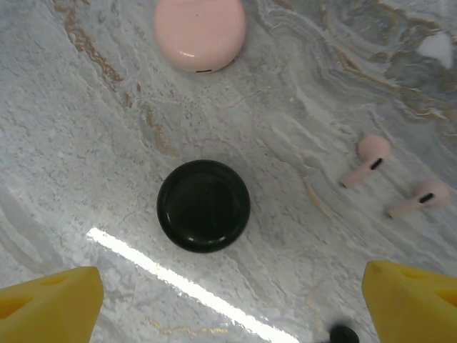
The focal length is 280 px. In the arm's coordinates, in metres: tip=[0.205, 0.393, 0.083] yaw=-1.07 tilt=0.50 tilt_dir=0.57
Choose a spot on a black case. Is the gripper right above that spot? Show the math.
Black case: at (203, 204)
Spot straight below the gripper: (235, 245)
Offset right in the picture ≈ -0.016 m
Offset up in the picture ≈ 0.021 m
Picture right, in the arm's axes = (cos(yaw), sin(yaw)) = (cos(-1.07), sin(-1.07)) = (0.480, -0.877)
Picture up, in the arm's axes = (-sin(yaw), cos(yaw)) = (0.877, 0.480)
Move = offset right × picture right + offset up × picture up = -0.016 × (0.480, -0.877) + 0.021 × (0.877, 0.480) = (0.011, 0.024) m
Goal = tip + move = (0.205, 0.393) + (0.011, 0.024) = (0.216, 0.417) m
Length of the move = √(0.011² + 0.024²) = 0.026 m
Lined up (within 0.02 m)? 0.026 ≥ 0.02, so no
